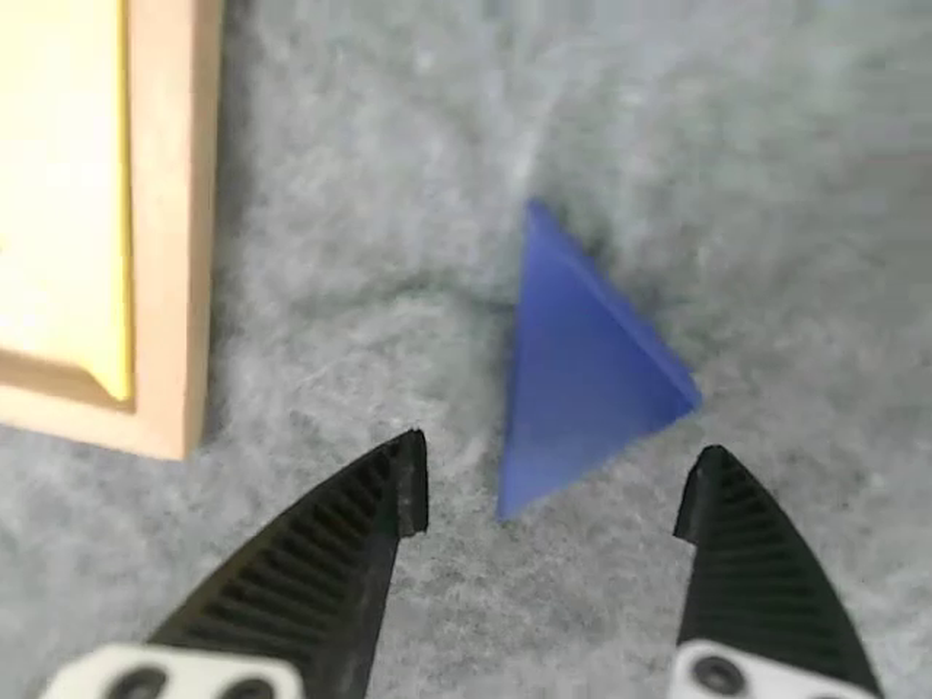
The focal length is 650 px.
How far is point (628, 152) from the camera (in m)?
0.11
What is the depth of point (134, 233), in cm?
11.1
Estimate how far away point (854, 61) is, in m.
0.10
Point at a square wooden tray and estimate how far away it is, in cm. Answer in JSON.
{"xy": [53, 399], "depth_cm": 12.9}
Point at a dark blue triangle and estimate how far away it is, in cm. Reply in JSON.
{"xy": [597, 382], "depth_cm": 11.9}
